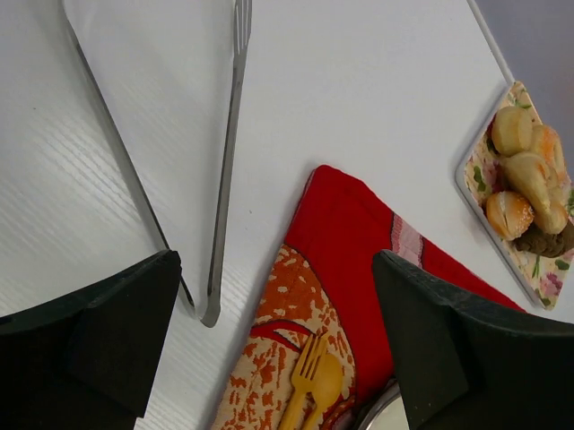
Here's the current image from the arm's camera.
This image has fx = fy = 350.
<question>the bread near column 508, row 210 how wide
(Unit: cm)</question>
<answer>5.1 centimetres.</answer>
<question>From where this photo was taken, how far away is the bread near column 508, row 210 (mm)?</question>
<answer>418 millimetres.</answer>
